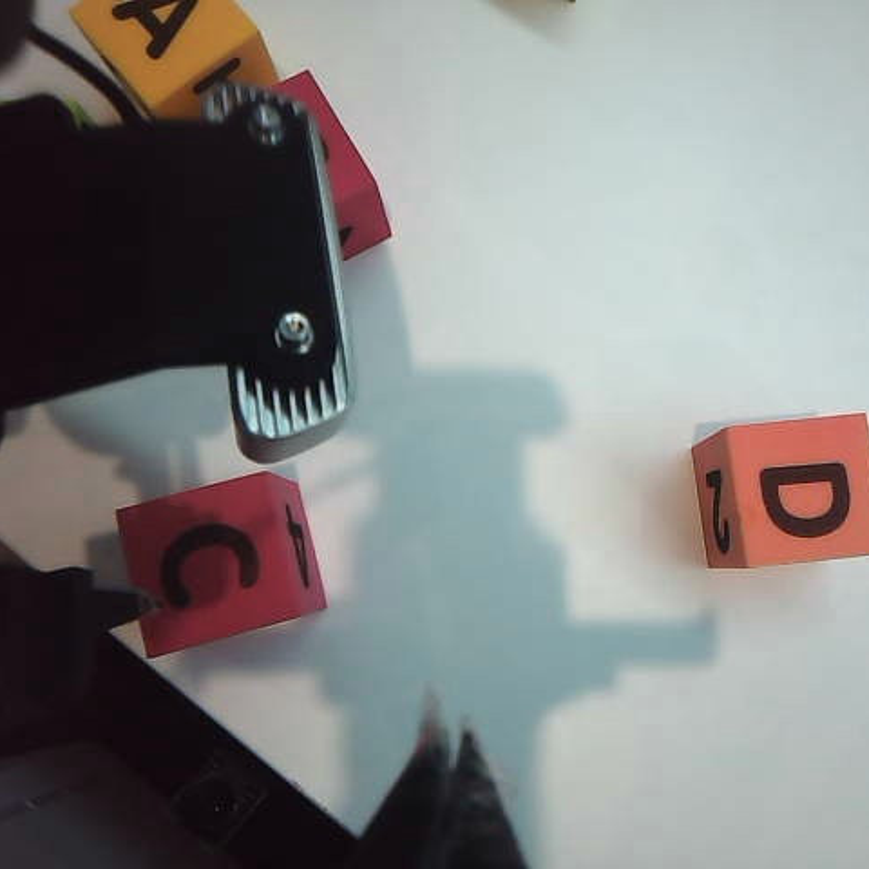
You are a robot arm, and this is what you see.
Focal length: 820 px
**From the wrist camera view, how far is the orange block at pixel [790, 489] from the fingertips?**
21.9 cm.

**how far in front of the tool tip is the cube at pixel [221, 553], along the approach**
15.0 cm.

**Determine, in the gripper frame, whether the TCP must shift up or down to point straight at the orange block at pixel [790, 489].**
Down.

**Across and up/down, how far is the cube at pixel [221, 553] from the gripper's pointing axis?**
9.7 cm to the left / 9.7 cm down.

